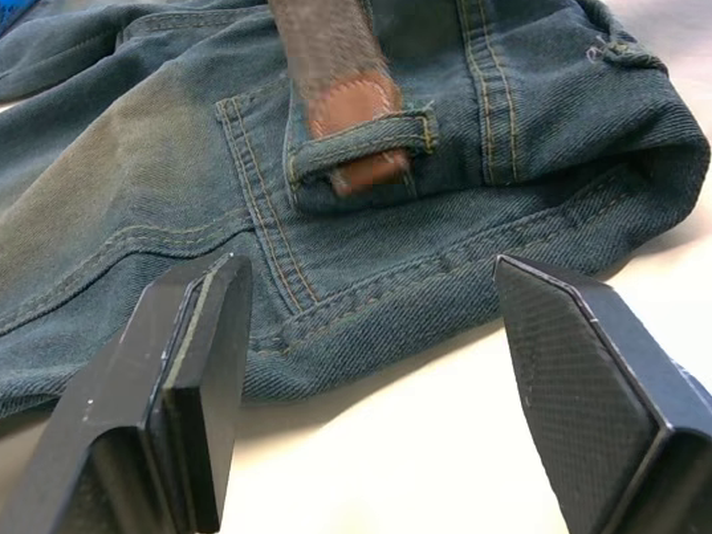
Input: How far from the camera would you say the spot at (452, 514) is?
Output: From the lens, the spot at (452, 514) is about 12.9 cm away.
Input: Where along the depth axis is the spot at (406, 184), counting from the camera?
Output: As far as I can tell, the spot at (406, 184) is 18.4 cm from the camera.
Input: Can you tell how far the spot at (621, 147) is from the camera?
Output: The z-distance from the camera to the spot at (621, 147) is 16.6 cm.
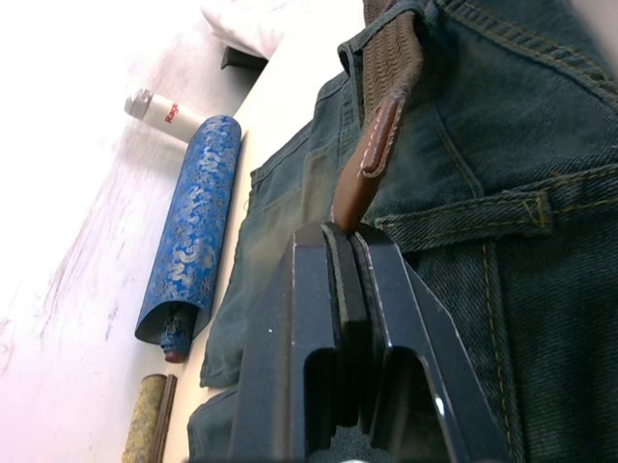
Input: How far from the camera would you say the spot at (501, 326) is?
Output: From the lens, the spot at (501, 326) is about 12.6 cm away.
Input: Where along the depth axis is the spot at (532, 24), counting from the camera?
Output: As far as I can tell, the spot at (532, 24) is 17.2 cm from the camera.
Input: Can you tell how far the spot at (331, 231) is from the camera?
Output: The z-distance from the camera to the spot at (331, 231) is 8.3 cm.
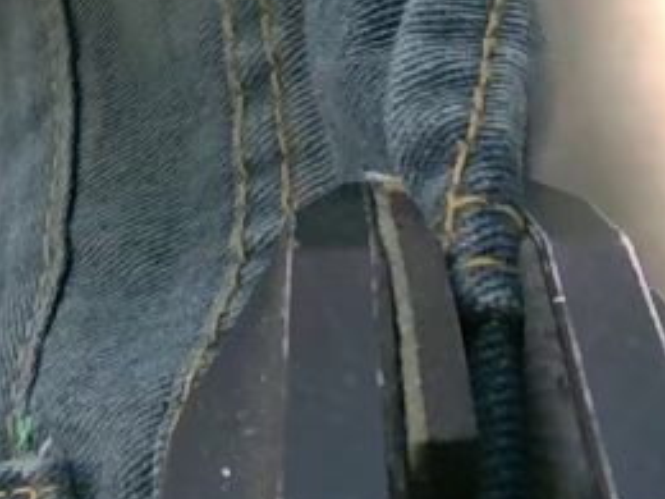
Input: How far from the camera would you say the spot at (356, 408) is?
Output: From the lens, the spot at (356, 408) is about 6.1 cm away.
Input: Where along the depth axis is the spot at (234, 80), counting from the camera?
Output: As far as I can tell, the spot at (234, 80) is 12.2 cm from the camera.
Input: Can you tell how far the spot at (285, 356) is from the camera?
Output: The z-distance from the camera to the spot at (285, 356) is 6.4 cm.
